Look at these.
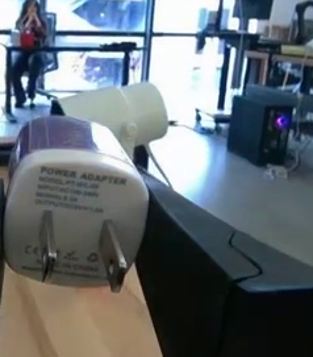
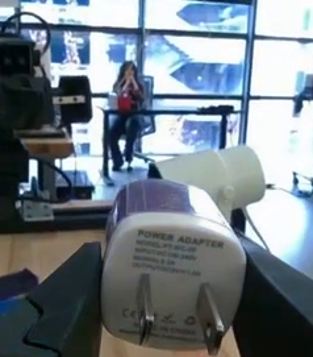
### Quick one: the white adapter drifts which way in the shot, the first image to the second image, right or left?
Right

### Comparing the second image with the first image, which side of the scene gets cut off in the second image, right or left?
Right

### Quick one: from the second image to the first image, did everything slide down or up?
Up

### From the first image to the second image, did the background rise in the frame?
No

